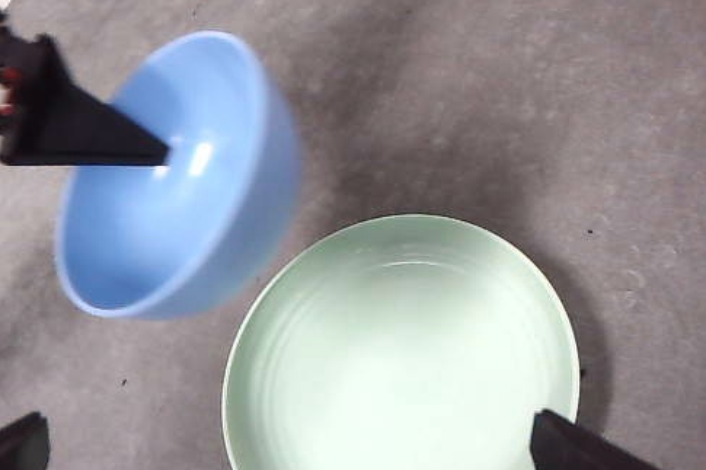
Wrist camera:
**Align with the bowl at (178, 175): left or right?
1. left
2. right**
1.

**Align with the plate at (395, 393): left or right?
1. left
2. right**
2.

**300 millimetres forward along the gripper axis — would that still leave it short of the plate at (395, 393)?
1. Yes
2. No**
2.

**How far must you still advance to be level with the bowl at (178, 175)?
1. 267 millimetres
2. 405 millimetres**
1.

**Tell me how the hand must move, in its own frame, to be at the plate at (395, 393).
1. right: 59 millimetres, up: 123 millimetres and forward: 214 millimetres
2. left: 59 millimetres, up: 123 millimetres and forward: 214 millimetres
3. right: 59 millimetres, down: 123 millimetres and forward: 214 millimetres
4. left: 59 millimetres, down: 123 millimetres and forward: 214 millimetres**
3.

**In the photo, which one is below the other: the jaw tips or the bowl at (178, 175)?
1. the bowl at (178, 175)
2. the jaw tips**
2.

